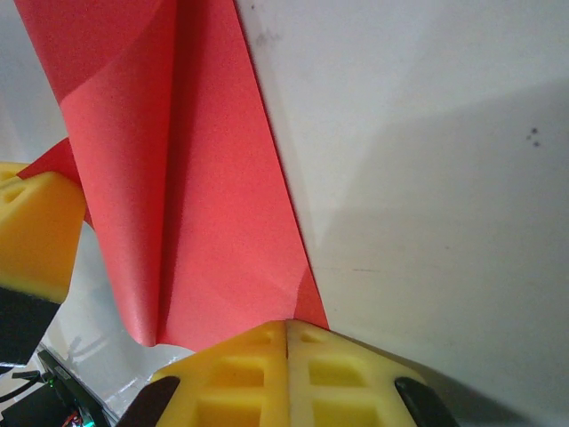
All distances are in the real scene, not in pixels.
### I want to know how far the spot at <177, 78> is from the spot at <253, 161>.
2.7cm

### I want to know how far the spot at <23, 359> is from the spot at <373, 411>.
12.6cm

### I want to know how far the spot at <173, 13> is from the spot at <91, 354>.
30.2cm

### i need the depth for the spot at <373, 411>
5.9cm

### How big is the depth gap between the spot at <23, 359> and the spot at <253, 161>?
4.6cm

### What's the depth to the spot at <177, 78>?
8.0cm

### Tell me how far into the scene the spot at <260, 222> sits, measured from the camera.
8.3cm

### Can you tell how far the spot at <91, 354> is from the camera?
28.8cm

